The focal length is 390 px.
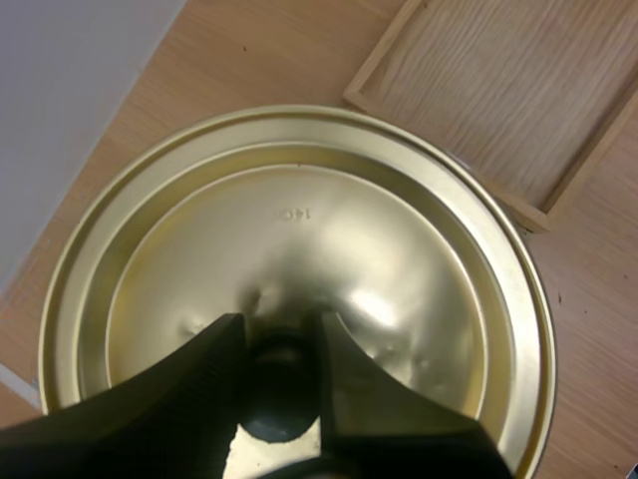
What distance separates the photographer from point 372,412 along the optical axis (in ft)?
0.21

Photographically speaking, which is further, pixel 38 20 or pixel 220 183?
pixel 38 20

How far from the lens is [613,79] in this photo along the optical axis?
0.834 feet

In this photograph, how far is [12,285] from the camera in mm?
304

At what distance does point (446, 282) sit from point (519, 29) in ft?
0.72

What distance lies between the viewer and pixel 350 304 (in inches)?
5.36

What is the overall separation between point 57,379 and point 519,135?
0.932ft

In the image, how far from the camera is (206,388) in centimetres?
9.2

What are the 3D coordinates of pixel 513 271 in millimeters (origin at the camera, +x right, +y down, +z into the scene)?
(61, 11, 126)

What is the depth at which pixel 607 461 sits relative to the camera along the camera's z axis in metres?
0.26

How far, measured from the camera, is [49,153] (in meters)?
0.30

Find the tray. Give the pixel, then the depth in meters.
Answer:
(518, 111), 0.260 meters

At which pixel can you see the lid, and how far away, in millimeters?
[300, 221], 137 millimeters

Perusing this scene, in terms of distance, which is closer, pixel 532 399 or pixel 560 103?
pixel 532 399

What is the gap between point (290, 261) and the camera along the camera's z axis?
0.449 feet

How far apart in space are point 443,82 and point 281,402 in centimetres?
23.7

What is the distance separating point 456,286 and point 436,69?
190 millimetres

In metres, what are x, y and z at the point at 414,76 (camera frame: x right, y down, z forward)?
(0.061, -0.112, 0.267)

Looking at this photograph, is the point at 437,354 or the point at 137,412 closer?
the point at 137,412
